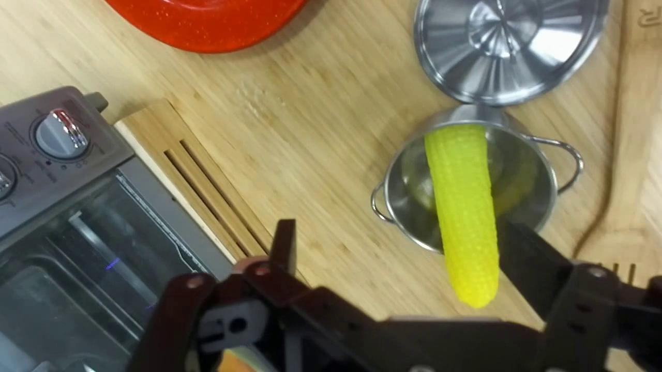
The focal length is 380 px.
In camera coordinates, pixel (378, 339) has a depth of 0.08 metres.
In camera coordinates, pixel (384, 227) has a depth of 0.39 metres.
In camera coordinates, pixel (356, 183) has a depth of 0.37 metres.
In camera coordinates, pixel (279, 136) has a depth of 0.38 metres.
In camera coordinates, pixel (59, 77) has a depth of 0.43 metres.
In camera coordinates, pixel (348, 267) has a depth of 0.44 metres.
